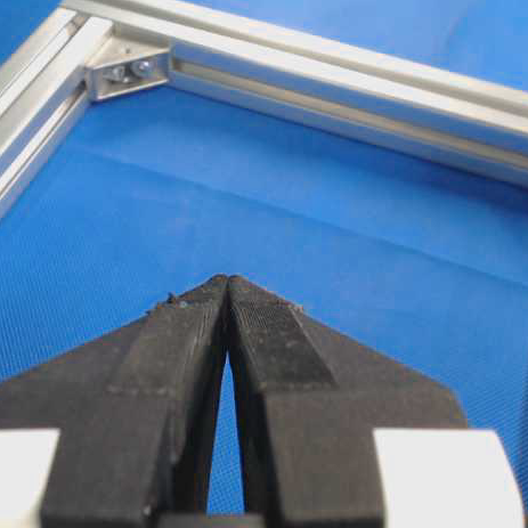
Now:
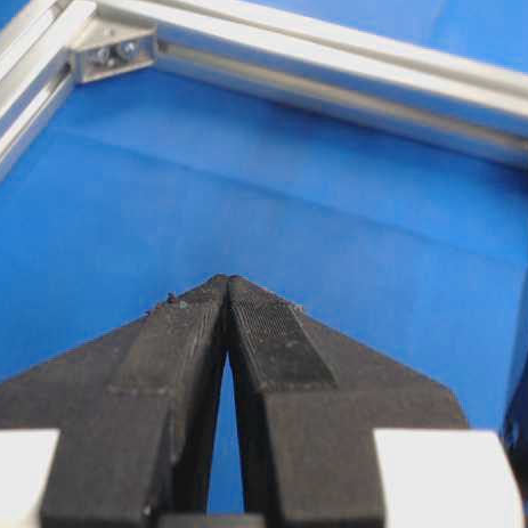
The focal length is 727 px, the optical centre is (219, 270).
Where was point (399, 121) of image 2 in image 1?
[413, 141]
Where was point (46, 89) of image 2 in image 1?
[61, 107]
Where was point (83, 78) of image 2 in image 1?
[98, 95]
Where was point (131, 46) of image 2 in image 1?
[146, 64]
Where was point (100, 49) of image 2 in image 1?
[116, 67]
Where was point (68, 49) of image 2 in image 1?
[84, 67]
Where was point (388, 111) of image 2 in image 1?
[401, 131]
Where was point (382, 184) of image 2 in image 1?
[395, 204]
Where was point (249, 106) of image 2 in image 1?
[263, 125]
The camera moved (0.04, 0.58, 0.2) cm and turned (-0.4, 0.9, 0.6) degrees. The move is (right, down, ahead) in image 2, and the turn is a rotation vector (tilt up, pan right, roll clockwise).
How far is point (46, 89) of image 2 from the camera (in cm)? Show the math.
Match in image 1: (61, 107)
Lens distortion: small
Without the rotation = (61, 107) rotated by (0.4, -0.9, -0.6) degrees = (47, 103)
Shift in y = 103 − 89 = 14 px
Pixels from centre = 103 − 270 = -167 px
Depth = (focal length × move down − pixels from centre × move ahead) ÷ shift = (727 × 0.58 − (-167) × 0.2) ÷ 14 = (421.66 − (-33.4)) ÷ 14 = 455.06 ÷ 14 = 32.5 cm
